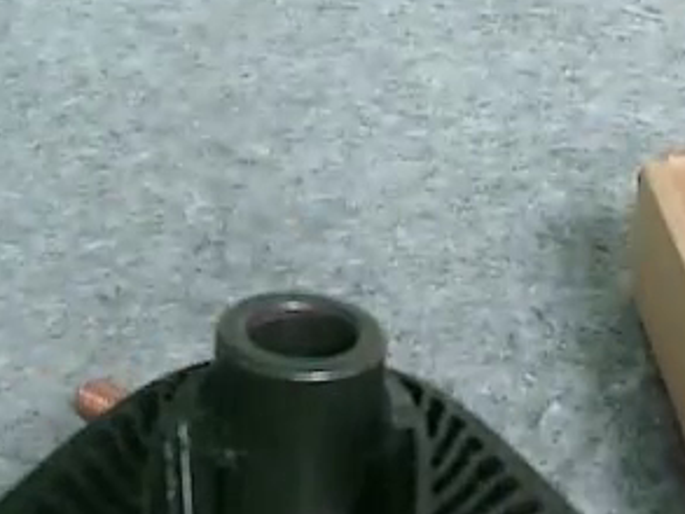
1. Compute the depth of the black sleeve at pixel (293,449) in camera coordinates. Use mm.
The camera is 109 millimetres from the black sleeve at pixel (293,449).
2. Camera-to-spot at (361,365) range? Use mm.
Somewhere near 109 millimetres.
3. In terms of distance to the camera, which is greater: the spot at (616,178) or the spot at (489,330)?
The spot at (616,178), by depth.
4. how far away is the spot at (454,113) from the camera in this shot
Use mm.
Looks like 326 millimetres.
